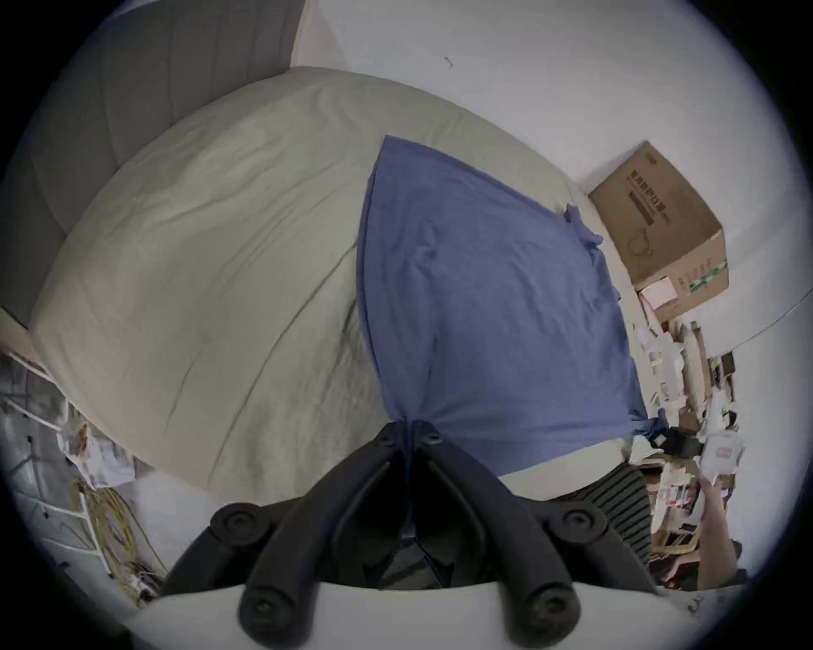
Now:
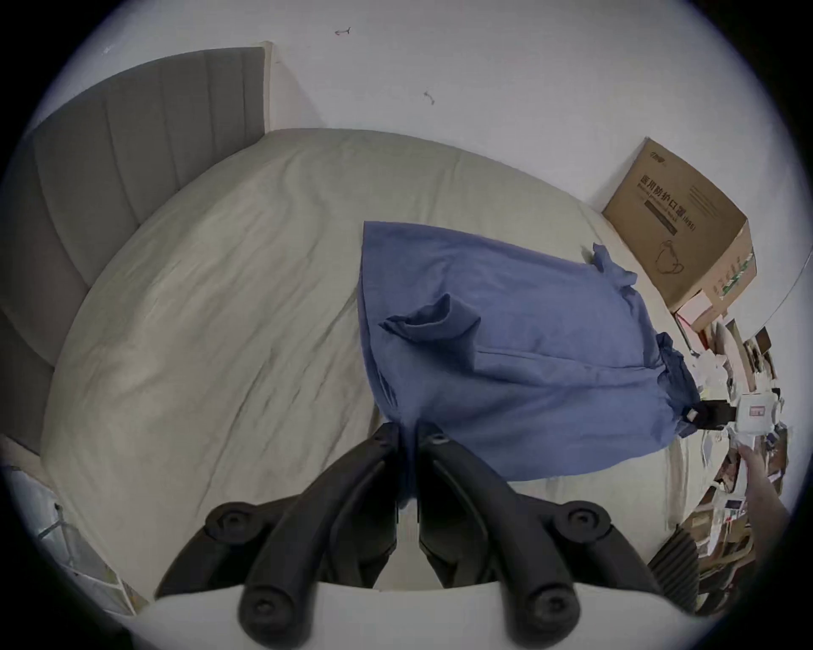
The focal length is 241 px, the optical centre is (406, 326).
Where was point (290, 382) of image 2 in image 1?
[324, 211]
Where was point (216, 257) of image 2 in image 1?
[262, 140]
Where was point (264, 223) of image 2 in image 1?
[303, 125]
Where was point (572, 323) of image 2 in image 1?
[535, 238]
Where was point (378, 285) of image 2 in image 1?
[392, 172]
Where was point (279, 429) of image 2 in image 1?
[312, 235]
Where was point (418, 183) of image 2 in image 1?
[427, 124]
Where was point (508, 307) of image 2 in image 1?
[484, 209]
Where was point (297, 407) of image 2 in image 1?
[327, 225]
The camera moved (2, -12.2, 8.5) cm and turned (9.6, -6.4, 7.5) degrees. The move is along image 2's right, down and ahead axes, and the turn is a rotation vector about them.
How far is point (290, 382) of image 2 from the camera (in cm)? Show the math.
Same point in image 1: (324, 211)
Lens distortion: too large to triangulate
Depth by eye ≈ 18.3 cm
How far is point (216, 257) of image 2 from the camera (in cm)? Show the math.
Same point in image 1: (262, 140)
Lens distortion: too large to triangulate
Depth by eye ≈ 23.8 cm
